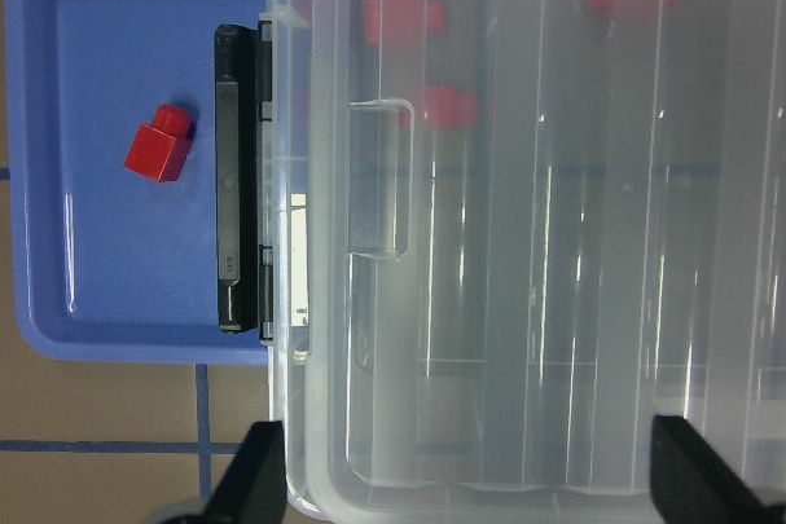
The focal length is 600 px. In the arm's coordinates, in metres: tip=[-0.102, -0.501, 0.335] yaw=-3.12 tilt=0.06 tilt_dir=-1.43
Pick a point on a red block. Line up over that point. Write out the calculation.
Red block: at (159, 149)
Going straight down, the gripper lands at: (439, 264)
Gap right in the picture: about -0.211 m
Gap up in the picture: about 0.096 m
Picture right, in the arm's axes = (cos(yaw), sin(yaw)) = (cos(-3.12), sin(-3.12)) = (-1.000, -0.022)
Picture up, in the arm's axes = (-sin(yaw), cos(yaw)) = (0.022, -1.000)
Move = gap right * picture right + gap up * picture up = -0.211 * (-1.000, -0.022) + 0.096 * (0.022, -1.000) = (0.213, -0.091) m
New position = tip + move = (-0.102, -0.501) + (0.213, -0.091) = (0.111, -0.592) m
Distance to move = sqrt(0.213^2 + (-0.091)^2) = 0.232 m
Lined up before moving (within 0.02 m)? 0.232 >= 0.02, so no
